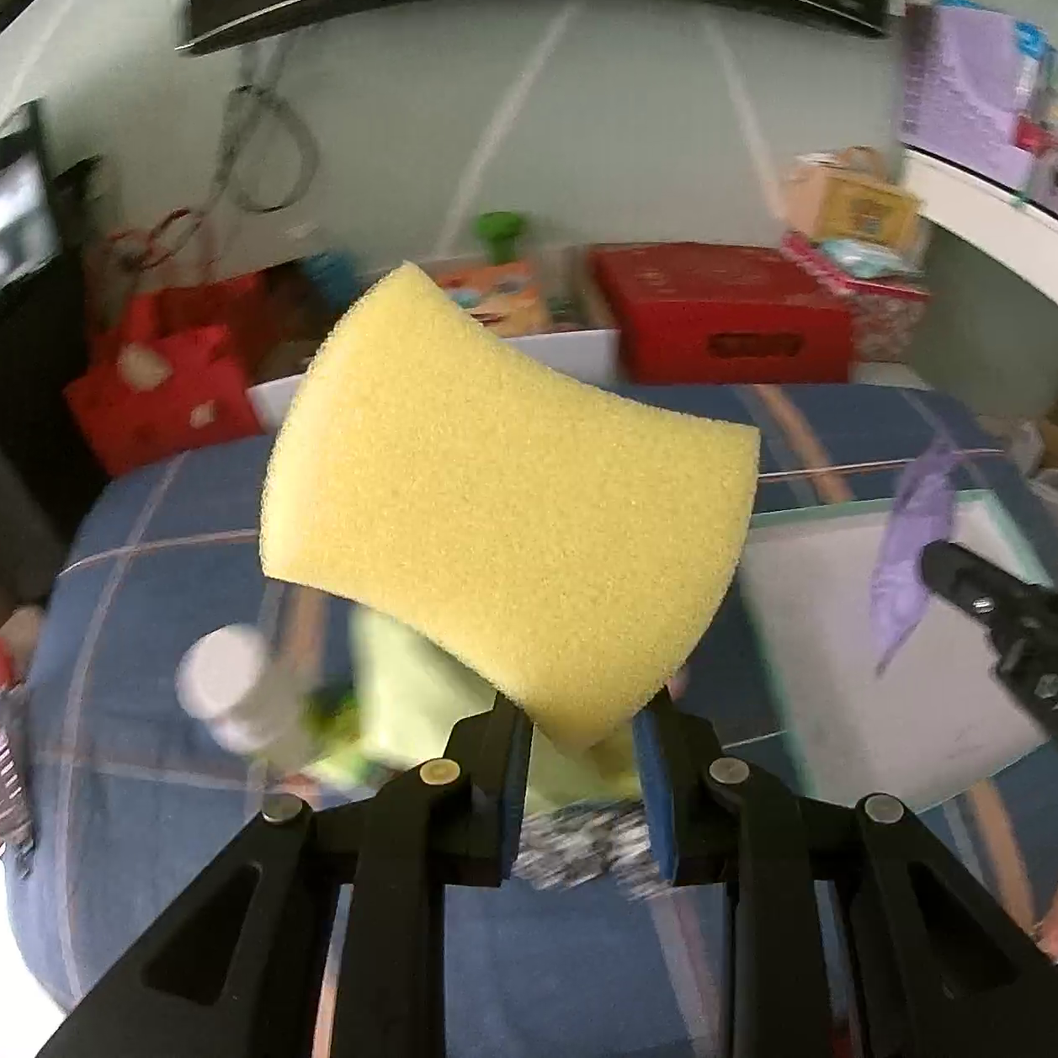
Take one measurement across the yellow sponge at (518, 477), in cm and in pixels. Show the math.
Real size ≈ 5.8 cm
Edge pixels: (438, 645), (567, 376)
Size in the image = sqrt((567 - 438)^2 + (645 - 376)^2) = 298 px
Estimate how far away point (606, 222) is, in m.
0.70
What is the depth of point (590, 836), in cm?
20.8
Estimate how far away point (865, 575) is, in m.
0.36
